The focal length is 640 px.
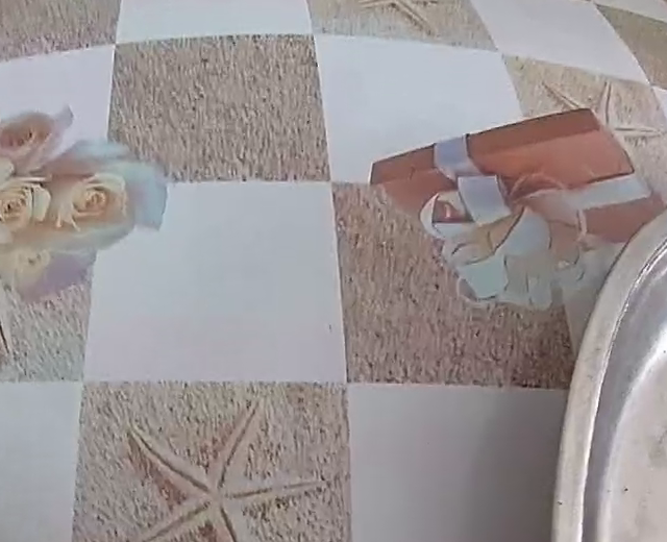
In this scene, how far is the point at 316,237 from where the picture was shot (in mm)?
174

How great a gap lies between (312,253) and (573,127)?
0.106 metres

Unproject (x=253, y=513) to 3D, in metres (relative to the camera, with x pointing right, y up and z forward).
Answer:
(-0.017, -0.054, 0.136)

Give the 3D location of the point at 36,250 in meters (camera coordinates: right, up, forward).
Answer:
(-0.080, 0.008, 0.163)

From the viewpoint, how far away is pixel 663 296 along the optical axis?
0.161 meters

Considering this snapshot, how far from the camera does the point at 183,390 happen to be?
149 mm

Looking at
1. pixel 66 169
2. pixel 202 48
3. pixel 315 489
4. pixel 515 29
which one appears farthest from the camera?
pixel 515 29

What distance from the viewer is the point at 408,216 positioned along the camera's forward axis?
181 mm

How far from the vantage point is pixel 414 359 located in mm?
161

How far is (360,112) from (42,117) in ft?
0.323

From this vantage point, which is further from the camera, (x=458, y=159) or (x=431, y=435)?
(x=458, y=159)

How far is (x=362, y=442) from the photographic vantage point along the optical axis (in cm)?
14.8

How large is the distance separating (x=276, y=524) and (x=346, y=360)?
0.145ft

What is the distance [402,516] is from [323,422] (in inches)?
1.14

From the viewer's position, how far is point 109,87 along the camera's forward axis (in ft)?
0.636

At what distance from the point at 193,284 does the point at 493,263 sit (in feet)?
0.271

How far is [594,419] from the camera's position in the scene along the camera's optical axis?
0.411ft

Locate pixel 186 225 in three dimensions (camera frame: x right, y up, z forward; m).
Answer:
(-0.039, 0.013, 0.171)

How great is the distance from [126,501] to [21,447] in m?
0.030

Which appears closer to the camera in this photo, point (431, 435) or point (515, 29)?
point (431, 435)

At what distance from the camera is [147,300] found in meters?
0.159

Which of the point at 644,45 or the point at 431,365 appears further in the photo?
the point at 644,45

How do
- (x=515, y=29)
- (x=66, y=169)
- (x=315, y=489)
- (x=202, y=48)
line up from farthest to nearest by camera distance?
(x=515, y=29)
(x=202, y=48)
(x=66, y=169)
(x=315, y=489)
